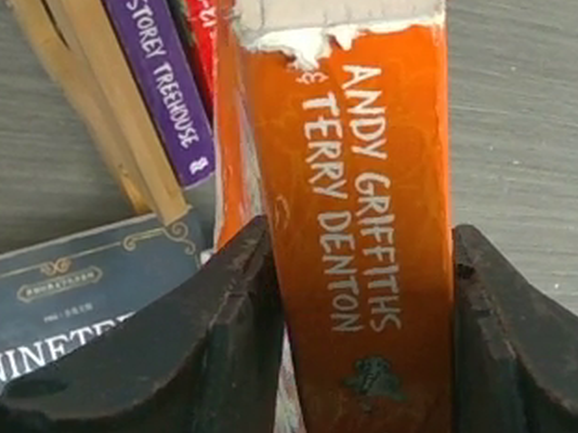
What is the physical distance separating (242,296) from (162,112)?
215 mm

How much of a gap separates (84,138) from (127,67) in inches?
6.90

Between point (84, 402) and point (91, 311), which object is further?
point (91, 311)

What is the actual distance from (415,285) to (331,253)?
1.3 centimetres

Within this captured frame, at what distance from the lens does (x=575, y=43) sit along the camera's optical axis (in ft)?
1.790

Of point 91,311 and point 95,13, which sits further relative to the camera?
point 91,311

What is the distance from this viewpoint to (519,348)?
85mm

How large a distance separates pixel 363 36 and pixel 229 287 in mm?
40

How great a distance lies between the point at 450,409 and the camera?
0.122 m

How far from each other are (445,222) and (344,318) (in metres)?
0.020

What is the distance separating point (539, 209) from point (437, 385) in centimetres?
45.0

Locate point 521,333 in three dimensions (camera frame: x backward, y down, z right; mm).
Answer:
(-89, 13, 26)

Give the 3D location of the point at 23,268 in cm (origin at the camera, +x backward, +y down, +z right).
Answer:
(-40.3, 2.4, -12.5)

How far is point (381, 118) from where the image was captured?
0.094 metres

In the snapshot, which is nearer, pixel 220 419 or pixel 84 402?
pixel 84 402

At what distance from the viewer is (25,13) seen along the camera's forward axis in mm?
387

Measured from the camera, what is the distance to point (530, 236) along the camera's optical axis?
541mm

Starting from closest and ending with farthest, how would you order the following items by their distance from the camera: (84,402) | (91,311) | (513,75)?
(84,402) → (91,311) → (513,75)

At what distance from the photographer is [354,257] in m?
0.106

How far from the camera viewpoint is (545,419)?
65mm

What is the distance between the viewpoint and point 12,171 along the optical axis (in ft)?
1.441

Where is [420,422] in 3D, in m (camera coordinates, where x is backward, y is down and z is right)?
(-0.123, 0.031, 0.020)

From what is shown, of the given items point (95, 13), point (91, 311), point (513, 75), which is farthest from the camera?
point (513, 75)
